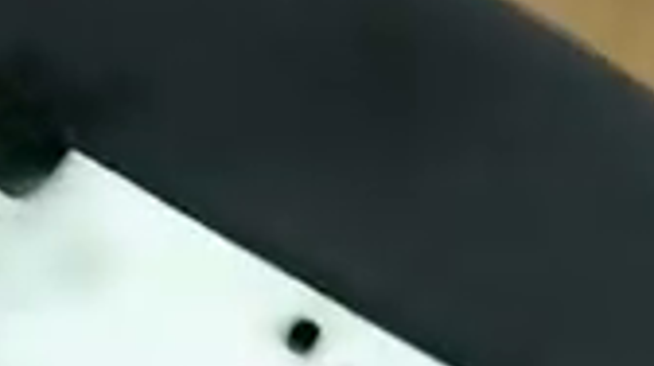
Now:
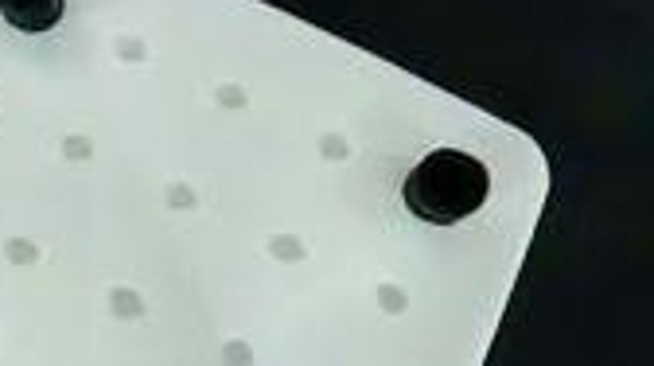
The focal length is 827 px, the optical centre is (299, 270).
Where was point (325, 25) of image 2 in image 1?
[442, 361]
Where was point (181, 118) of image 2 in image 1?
out of view
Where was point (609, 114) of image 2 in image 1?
out of view
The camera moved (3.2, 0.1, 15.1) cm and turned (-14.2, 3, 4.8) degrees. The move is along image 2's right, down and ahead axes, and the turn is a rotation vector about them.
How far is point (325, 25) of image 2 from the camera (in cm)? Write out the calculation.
Match in image 1: (442, 361)
Lens distortion: too large to triangulate
Depth by eye: about 15.1 cm
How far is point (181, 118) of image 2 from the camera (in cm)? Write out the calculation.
Match in image 1: out of view, so can't triangulate
Depth by eye: about 13.9 cm
